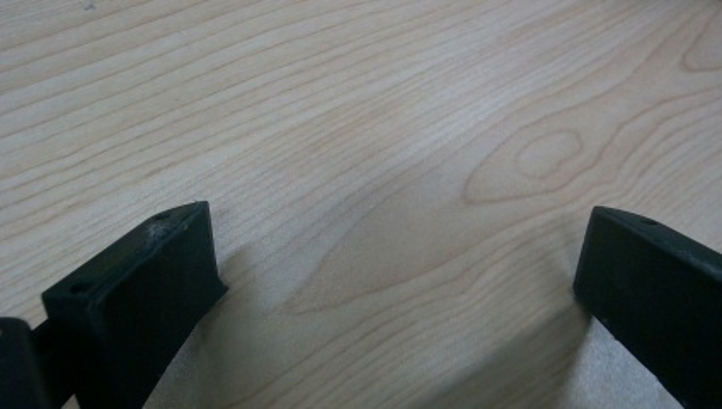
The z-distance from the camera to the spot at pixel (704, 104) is 12.1cm.
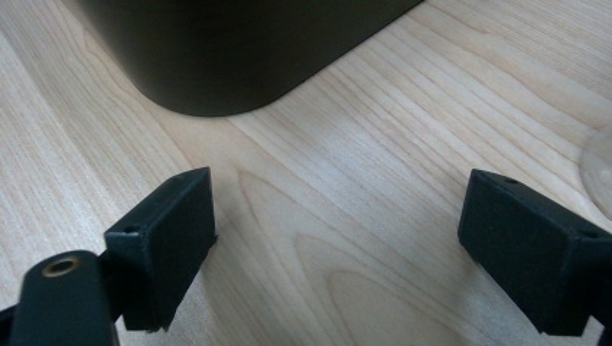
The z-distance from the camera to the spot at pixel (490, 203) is 7.7cm.
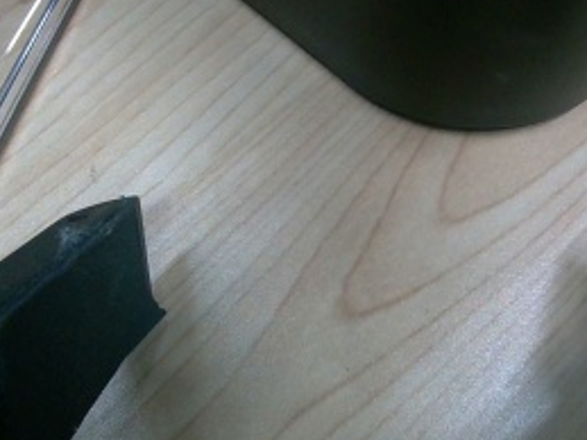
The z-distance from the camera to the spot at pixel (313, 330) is 9.4cm.
